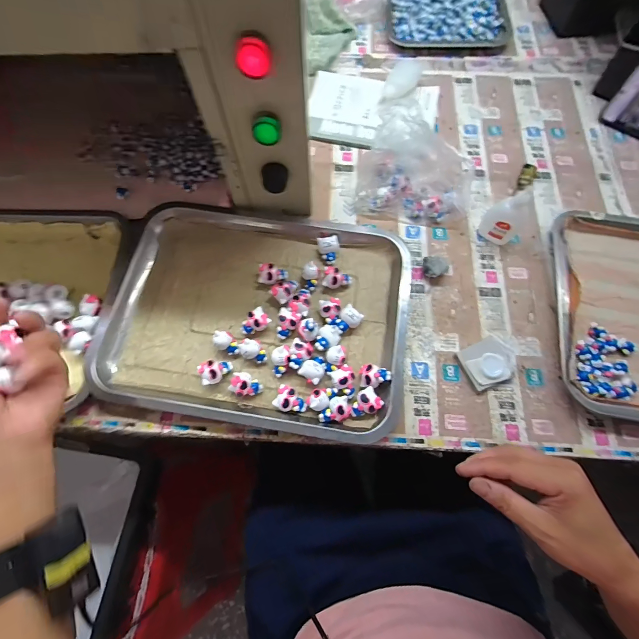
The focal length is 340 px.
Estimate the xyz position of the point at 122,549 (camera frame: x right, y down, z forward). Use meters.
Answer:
(-0.280, 0.327, 0.484)

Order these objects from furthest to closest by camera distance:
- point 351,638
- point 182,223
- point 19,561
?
point 182,223 → point 351,638 → point 19,561

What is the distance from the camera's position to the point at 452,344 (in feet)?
1.354

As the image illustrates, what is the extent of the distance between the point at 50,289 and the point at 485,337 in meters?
0.532

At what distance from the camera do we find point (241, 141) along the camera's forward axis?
0.361m

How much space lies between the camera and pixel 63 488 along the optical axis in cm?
54.7

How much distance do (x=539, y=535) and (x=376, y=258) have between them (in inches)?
12.60

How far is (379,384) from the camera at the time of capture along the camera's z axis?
1.236ft

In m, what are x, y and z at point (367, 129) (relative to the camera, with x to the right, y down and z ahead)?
(0.073, -0.285, 0.511)

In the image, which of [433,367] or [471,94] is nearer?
[433,367]

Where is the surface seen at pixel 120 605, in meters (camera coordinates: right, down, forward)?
(-0.293, 0.421, 0.501)

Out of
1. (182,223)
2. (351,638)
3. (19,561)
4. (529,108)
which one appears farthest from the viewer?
(529,108)

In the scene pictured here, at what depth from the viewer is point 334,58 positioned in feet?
1.849

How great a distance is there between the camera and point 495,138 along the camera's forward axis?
1.657ft

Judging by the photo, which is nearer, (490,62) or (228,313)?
(228,313)

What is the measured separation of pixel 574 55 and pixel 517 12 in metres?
0.145

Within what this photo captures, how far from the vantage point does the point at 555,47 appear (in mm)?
550

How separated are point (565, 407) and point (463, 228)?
0.249 metres

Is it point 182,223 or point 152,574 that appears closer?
point 182,223

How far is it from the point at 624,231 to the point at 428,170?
269 mm

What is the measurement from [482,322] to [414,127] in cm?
25.4

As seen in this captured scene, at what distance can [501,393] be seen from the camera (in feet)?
1.275

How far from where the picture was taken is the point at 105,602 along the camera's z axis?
45.7 centimetres
